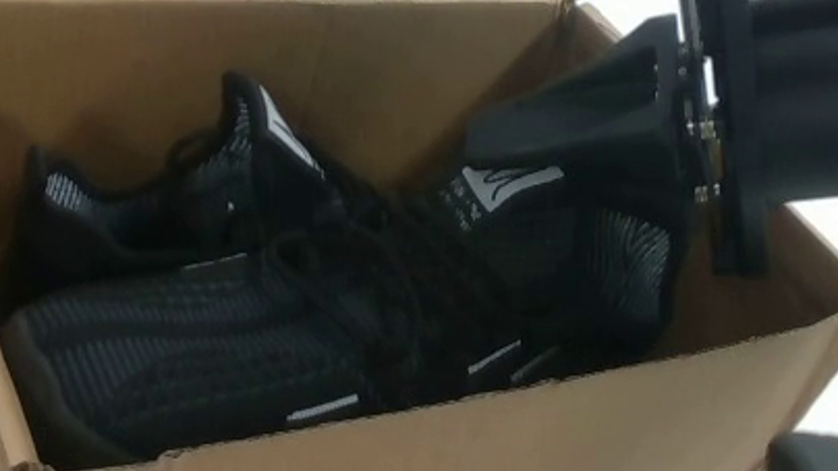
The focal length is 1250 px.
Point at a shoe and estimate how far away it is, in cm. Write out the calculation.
Location: (241, 181)
Edge pixels: (4, 251), (297, 139)
Size in pixels = sqrt((297 - 4)**2 + (251 - 139)**2) = 314 px
Actual size ~ 11.0 cm
Distance from the camera = focal length * actual size / size in pixels = 1250 * 11.0 / 314 = 43.8 cm
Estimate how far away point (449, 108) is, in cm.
59.3
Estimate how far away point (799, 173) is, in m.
0.372
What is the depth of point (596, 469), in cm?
44.5
